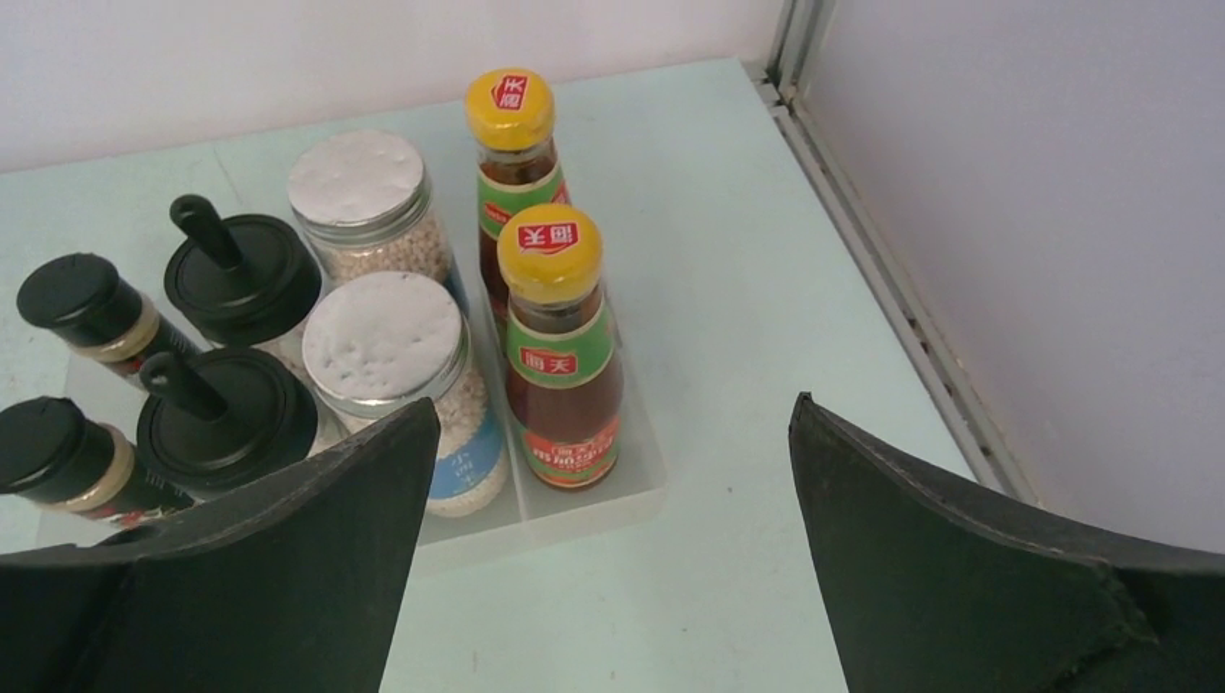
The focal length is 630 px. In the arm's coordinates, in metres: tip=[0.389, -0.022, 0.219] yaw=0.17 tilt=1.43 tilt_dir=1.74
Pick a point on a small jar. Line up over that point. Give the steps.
Small jar: at (389, 342)
Spot straight below the gripper: (612, 580)
Gap right in the picture: about -0.079 m
Gap up in the picture: about 0.052 m
Picture right, in the arm's axes = (cos(yaw), sin(yaw)) = (cos(0.17), sin(0.17)) = (0.986, 0.169)
Picture up, in the arm's axes = (-sin(yaw), cos(yaw)) = (-0.169, 0.986)
Move = gap right * picture right + gap up * picture up = -0.079 * (0.986, 0.169) + 0.052 * (-0.169, 0.986) = (-0.087, 0.038) m
New position = tip + move = (0.389, -0.022) + (-0.087, 0.038) = (0.302, 0.016) m
Length of the move = sqrt((-0.087)^2 + 0.038^2) = 0.095 m
Already lined up (within 0.02 m)? 0.095 >= 0.02, so no
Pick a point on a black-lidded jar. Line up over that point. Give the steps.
Black-lidded jar: at (70, 465)
Spot straight below the gripper: (612, 580)
Gap right in the picture: about -0.219 m
Gap up in the picture: about 0.023 m
Picture right, in the arm's axes = (cos(yaw), sin(yaw)) = (cos(0.17), sin(0.17)) = (0.986, 0.169)
Picture up, in the arm's axes = (-sin(yaw), cos(yaw)) = (-0.169, 0.986)
Move = gap right * picture right + gap up * picture up = -0.219 * (0.986, 0.169) + 0.023 * (-0.169, 0.986) = (-0.220, -0.014) m
New position = tip + move = (0.389, -0.022) + (-0.220, -0.014) = (0.169, -0.036) m
Length of the move = sqrt((-0.220)^2 + (-0.014)^2) = 0.220 m
Already lined up (within 0.02 m)? 0.220 >= 0.02, so no
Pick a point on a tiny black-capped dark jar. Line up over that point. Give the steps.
Tiny black-capped dark jar: at (236, 422)
Spot straight below the gripper: (612, 580)
Gap right in the picture: about -0.149 m
Gap up in the picture: about 0.037 m
Picture right, in the arm's axes = (cos(yaw), sin(yaw)) = (cos(0.17), sin(0.17)) = (0.986, 0.169)
Picture up, in the arm's axes = (-sin(yaw), cos(yaw)) = (-0.169, 0.986)
Move = gap right * picture right + gap up * picture up = -0.149 * (0.986, 0.169) + 0.037 * (-0.169, 0.986) = (-0.153, 0.011) m
New position = tip + move = (0.389, -0.022) + (-0.153, 0.011) = (0.236, -0.011) m
Length of the move = sqrt((-0.153)^2 + 0.011^2) = 0.153 m
Already lined up (within 0.02 m)? 0.153 >= 0.02, so no
